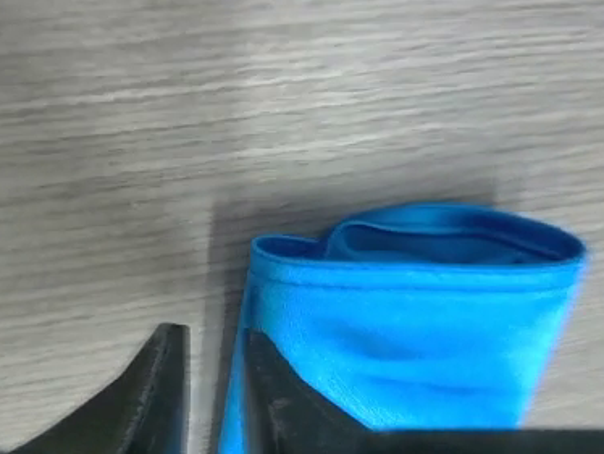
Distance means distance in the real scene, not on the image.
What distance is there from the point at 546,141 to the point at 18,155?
0.455 feet

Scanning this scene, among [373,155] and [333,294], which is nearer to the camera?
[333,294]

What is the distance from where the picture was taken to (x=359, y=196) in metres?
0.171

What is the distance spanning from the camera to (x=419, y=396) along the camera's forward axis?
0.164m

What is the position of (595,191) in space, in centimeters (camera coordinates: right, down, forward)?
(8.5, -1.0, 19.6)

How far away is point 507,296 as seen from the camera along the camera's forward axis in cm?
15.3

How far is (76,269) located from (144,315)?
0.87 inches

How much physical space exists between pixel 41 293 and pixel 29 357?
19 mm

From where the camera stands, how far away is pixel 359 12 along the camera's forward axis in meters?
0.153

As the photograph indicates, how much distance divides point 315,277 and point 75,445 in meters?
0.076

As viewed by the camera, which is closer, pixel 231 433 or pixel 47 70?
pixel 47 70

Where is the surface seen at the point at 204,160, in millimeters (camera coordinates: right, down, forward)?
(-24, -16, 153)

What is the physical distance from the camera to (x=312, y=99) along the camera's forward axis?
157 mm

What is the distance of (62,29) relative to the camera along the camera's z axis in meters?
0.132

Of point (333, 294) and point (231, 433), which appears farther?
point (231, 433)

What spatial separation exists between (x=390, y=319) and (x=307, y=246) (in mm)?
28

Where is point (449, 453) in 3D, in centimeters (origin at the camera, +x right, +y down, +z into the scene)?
(0.8, 1.2, 3.4)

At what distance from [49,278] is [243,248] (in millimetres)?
50

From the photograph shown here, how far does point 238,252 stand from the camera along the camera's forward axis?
165 mm

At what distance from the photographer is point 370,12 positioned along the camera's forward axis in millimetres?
154

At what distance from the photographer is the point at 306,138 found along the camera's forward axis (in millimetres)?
160
